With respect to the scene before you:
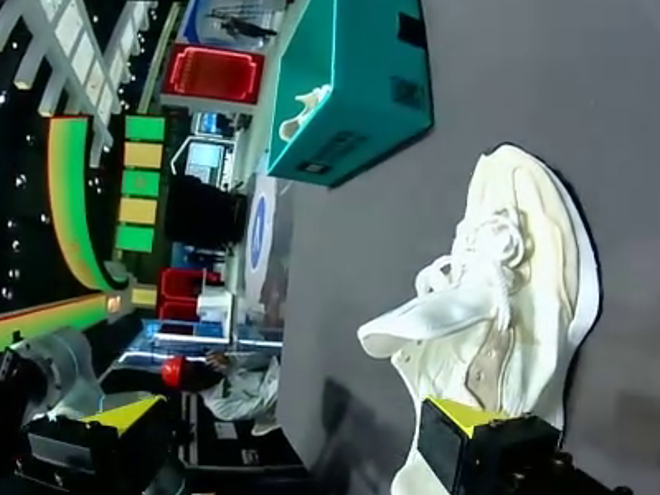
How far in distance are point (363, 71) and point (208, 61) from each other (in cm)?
799.8

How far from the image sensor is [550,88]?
9.66 inches

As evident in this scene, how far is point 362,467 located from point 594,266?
0.439m

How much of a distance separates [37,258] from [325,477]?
325.04 inches

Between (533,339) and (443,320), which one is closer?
(443,320)

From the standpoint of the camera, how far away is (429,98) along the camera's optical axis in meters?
0.420

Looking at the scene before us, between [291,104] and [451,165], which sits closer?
[451,165]

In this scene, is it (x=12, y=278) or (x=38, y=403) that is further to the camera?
(x=12, y=278)

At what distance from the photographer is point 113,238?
679.1cm

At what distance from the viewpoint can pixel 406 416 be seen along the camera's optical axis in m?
0.390

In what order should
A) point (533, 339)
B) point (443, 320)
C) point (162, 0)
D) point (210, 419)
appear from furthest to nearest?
point (162, 0), point (210, 419), point (533, 339), point (443, 320)

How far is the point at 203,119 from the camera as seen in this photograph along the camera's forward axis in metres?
7.477

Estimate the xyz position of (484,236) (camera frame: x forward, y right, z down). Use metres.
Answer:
(0.225, 0.106, -0.009)

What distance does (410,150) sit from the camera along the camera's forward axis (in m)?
0.467

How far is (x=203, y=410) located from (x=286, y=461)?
0.835 meters

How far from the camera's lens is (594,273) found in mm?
194

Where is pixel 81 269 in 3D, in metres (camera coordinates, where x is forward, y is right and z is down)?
(6.496, -5.599, 0.402)

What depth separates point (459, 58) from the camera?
367 mm

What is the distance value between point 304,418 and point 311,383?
0.091m

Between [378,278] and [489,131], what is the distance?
27.1 cm

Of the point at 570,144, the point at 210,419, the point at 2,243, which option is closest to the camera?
the point at 570,144

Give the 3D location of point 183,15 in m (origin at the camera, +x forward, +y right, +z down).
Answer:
(6.566, -3.299, -5.716)

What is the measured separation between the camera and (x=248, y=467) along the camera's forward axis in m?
1.764
